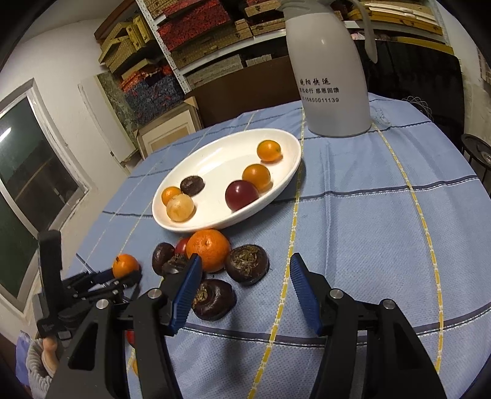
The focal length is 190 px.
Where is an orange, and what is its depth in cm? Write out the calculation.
Location: (210, 244)
Endpoints: (191, 235), (224, 261)
Span in pixels = √((224 − 191)² + (261 − 235)²) = 42 px
True span ≈ 4.4 cm
Depth = focal length × true span / span in pixels = 190 × 4.4 / 42 = 19.9 cm
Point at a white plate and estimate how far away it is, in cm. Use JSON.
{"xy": [220, 162], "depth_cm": 37.1}
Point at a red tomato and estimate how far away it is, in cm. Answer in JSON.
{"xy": [181, 245], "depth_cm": 21.0}
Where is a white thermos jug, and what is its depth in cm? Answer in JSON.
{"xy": [324, 58], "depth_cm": 20.8}
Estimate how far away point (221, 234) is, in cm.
19.7
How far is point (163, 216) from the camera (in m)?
0.27
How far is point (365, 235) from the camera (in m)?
0.16
